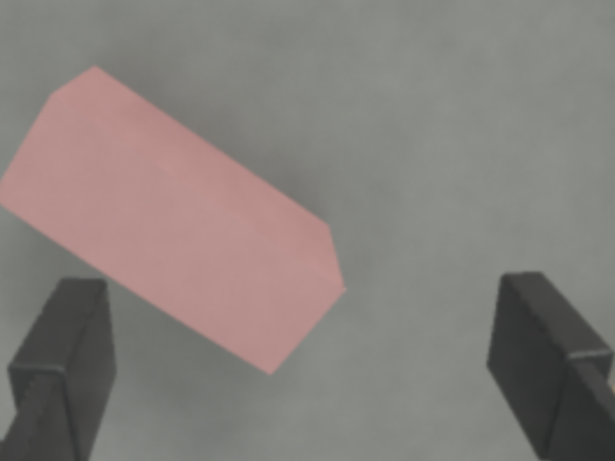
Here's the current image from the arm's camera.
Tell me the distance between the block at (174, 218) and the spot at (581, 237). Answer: 189 mm
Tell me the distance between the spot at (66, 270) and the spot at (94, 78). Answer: 92 mm
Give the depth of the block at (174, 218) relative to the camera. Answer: 213 mm
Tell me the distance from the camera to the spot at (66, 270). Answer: 281 mm
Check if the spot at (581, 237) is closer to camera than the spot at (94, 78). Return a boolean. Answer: false
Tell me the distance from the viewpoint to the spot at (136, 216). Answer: 212 mm
